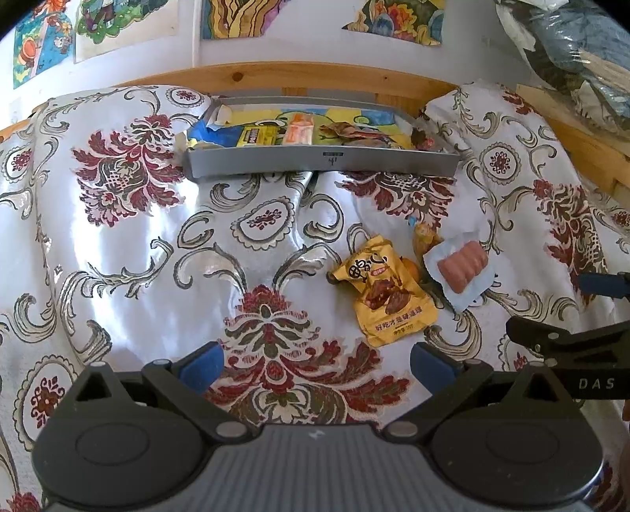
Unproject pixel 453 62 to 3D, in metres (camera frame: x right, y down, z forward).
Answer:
(0.327, -0.506, 0.508)

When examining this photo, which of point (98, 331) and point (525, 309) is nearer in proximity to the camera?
point (98, 331)

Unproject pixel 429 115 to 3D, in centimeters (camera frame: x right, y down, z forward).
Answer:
(19.8, -27.9, 43.5)

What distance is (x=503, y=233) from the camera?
31.7cm

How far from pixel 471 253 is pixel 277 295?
0.639ft

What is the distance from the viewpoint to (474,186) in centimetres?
33.1

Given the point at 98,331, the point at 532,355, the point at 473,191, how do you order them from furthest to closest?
the point at 473,191, the point at 532,355, the point at 98,331

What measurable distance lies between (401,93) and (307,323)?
1.684 feet

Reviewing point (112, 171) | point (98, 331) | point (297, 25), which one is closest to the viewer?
point (98, 331)

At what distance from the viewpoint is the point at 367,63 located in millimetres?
505

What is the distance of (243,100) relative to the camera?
18.11 inches

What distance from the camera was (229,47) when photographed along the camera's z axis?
1.438ft

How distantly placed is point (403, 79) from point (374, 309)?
49.9cm

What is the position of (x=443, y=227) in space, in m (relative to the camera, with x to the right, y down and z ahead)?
(0.142, -0.052, 0.304)

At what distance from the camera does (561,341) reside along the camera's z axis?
11.4cm

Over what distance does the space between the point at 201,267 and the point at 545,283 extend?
34.1 centimetres

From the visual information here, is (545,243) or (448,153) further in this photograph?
(448,153)

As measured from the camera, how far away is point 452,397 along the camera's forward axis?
70 mm

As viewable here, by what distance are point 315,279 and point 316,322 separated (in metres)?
0.043

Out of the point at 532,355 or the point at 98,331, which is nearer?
the point at 98,331

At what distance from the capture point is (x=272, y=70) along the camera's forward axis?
43.9 centimetres

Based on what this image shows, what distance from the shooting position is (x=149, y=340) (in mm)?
190
